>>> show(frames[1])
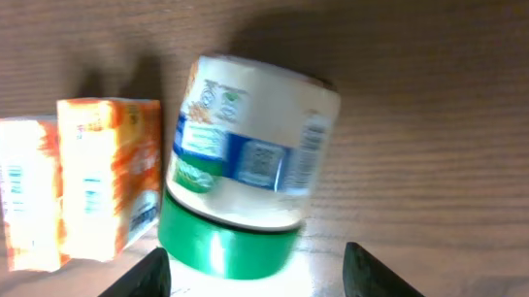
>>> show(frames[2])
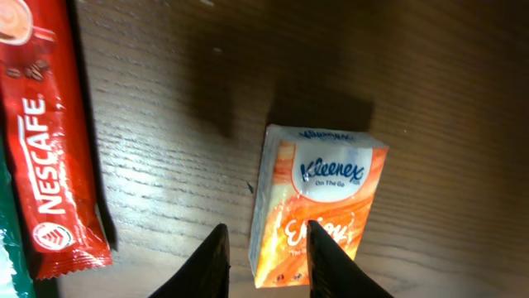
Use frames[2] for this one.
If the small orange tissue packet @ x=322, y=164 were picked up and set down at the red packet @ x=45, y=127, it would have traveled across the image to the left.
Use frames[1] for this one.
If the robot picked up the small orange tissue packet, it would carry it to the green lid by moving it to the right in the frame.
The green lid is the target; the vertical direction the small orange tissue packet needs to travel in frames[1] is down.
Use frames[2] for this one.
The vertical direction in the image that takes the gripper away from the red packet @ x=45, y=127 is down.
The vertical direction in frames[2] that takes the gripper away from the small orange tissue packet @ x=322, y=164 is down.
